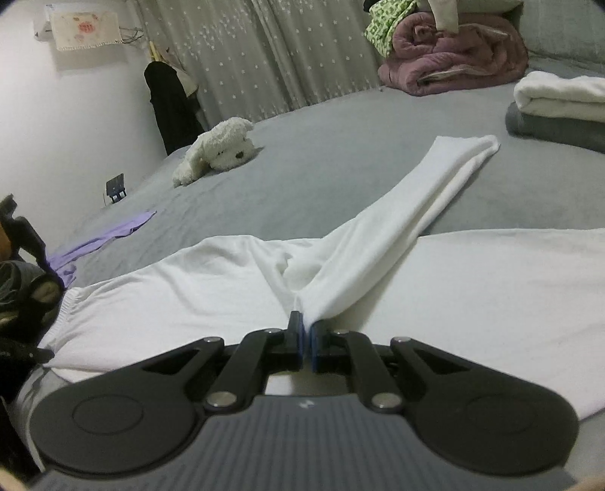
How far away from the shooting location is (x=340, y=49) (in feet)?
6.09

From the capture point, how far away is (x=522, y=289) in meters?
0.12

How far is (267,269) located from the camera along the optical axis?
0.21m

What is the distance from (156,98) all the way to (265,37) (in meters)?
1.09

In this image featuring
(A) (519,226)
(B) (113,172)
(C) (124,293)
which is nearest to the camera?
(A) (519,226)

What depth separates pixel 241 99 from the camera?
2189 millimetres

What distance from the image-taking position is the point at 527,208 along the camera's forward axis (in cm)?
17.6

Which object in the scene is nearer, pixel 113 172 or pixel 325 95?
pixel 113 172

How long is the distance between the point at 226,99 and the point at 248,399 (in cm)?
264.8

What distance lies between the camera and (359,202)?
0.893ft

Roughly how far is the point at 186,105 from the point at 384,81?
1.90 meters

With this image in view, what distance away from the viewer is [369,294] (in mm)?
152

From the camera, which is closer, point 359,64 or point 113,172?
point 113,172

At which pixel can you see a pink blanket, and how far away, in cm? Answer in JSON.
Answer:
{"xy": [454, 56], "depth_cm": 64.6}

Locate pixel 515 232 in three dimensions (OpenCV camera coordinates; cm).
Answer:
(14.1, -1.2, 15.1)

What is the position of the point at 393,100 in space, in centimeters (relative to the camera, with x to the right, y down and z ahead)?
(27.6, -47.1, 76.5)

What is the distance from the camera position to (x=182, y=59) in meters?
1.98

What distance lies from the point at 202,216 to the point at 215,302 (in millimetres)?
232
